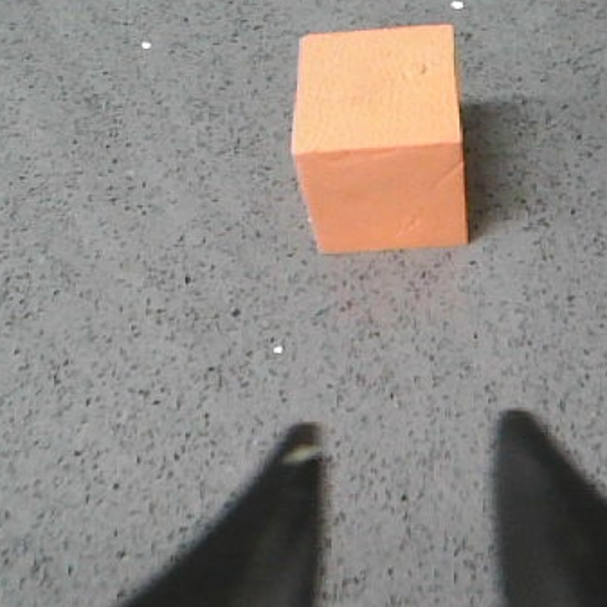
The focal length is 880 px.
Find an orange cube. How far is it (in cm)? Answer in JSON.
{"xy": [377, 144], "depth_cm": 30.6}
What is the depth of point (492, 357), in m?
0.322
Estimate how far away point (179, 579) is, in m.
0.077
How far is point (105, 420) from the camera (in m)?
0.320
